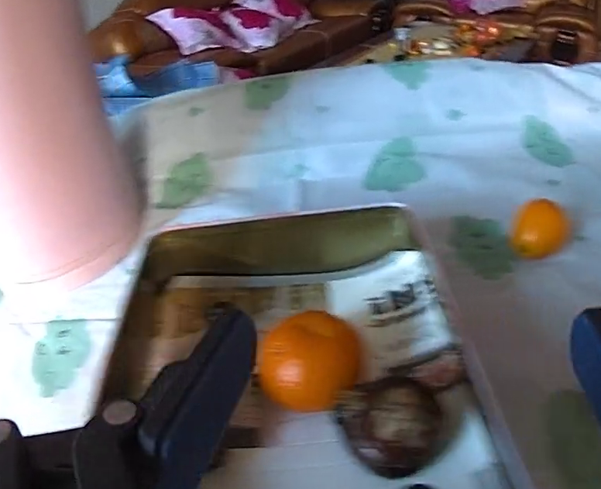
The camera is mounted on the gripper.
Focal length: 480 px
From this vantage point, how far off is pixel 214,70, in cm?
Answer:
153.3 centimeters
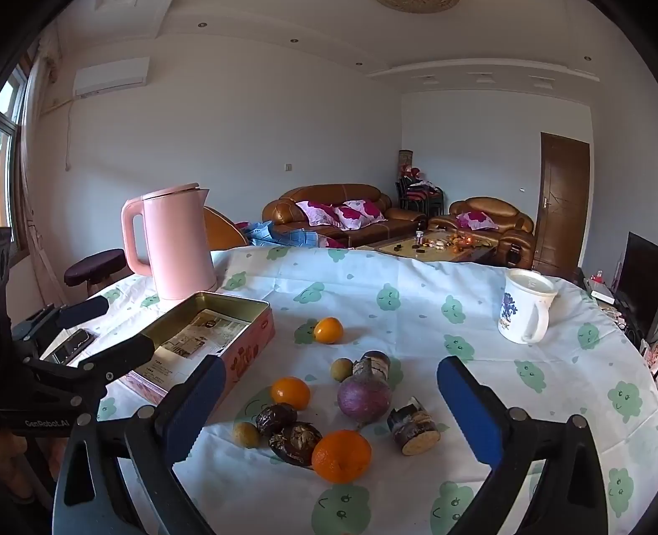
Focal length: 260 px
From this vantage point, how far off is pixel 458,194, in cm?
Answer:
383.3 centimeters
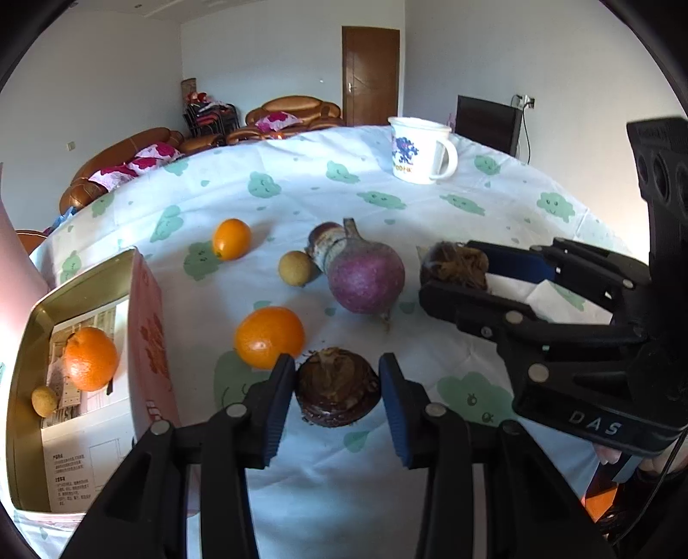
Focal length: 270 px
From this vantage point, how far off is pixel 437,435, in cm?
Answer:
6.6 centimeters
